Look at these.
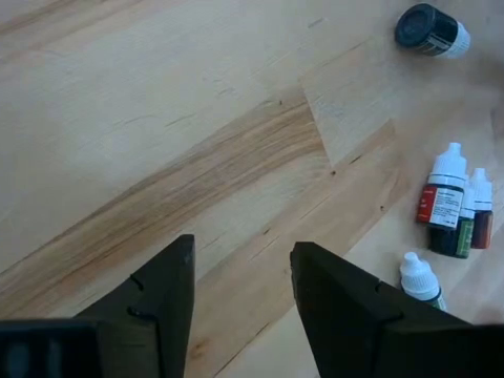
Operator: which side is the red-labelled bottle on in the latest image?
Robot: right
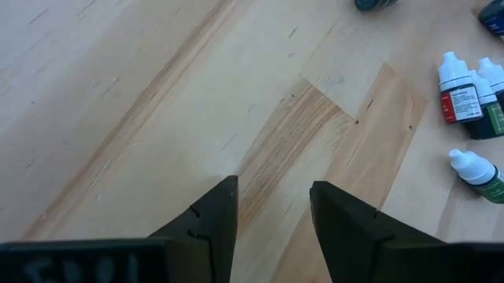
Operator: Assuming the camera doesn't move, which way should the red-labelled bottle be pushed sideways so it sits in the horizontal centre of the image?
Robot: left
